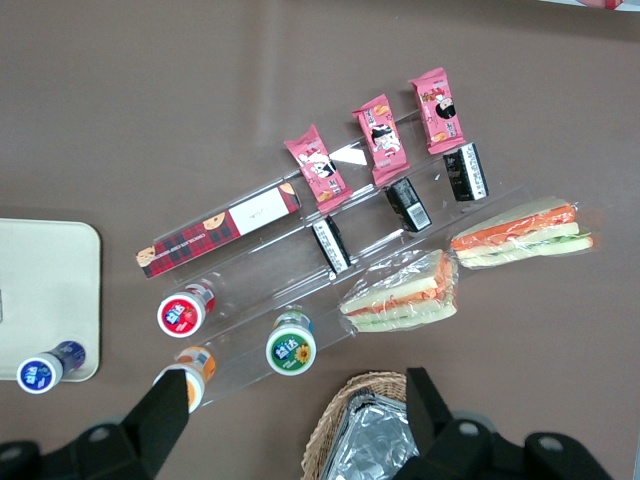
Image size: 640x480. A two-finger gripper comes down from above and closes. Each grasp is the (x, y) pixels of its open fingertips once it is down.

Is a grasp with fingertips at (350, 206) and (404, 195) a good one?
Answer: No

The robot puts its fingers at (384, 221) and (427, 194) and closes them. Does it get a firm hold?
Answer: Yes

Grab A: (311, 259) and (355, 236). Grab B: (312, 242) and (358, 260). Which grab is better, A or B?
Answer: A

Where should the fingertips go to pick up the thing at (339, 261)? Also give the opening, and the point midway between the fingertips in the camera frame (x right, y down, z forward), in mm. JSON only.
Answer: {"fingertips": [[313, 252], [348, 235]], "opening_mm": 54, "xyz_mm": [10, 5, 537]}

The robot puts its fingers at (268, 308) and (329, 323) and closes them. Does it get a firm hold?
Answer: No

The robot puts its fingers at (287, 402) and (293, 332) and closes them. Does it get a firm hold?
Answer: No

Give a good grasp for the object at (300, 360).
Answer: [[260, 339], [323, 346]]

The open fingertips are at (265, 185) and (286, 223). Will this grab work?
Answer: No

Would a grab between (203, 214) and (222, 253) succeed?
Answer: Yes

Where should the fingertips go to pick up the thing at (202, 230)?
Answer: [[214, 210], [232, 248]]

